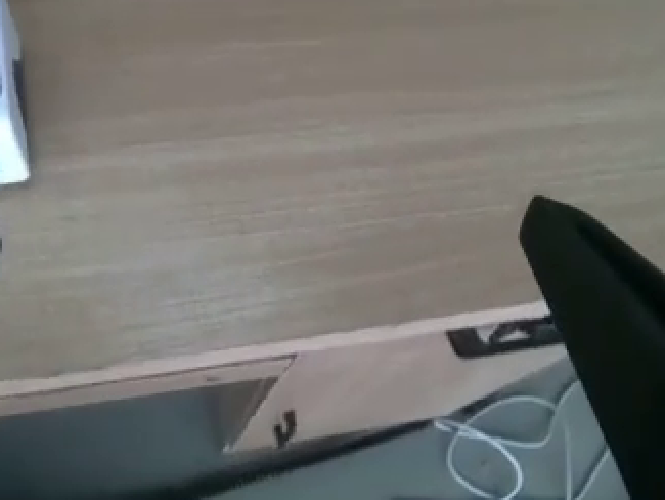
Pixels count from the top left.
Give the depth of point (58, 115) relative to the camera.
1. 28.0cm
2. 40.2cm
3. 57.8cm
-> 2. 40.2cm
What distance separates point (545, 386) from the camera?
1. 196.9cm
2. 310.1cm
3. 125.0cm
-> 3. 125.0cm
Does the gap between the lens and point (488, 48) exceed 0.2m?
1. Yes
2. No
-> 1. Yes
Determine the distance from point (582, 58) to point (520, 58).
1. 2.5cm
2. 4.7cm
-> 2. 4.7cm
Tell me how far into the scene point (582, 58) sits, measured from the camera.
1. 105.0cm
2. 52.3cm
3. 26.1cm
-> 2. 52.3cm
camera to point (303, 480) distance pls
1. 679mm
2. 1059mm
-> 2. 1059mm
